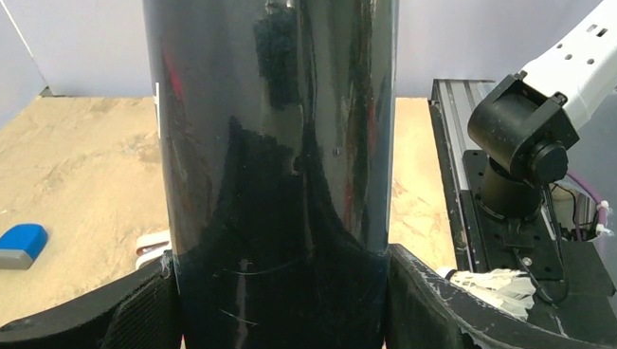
* **farther item, pixel (x=172, y=277) vs pixel (x=92, y=6):** pixel (x=92, y=6)
* **pixel (x=288, y=227) z distance from camera (mm):** 92
* **viewer distance to pixel (x=216, y=272) (mm):** 98
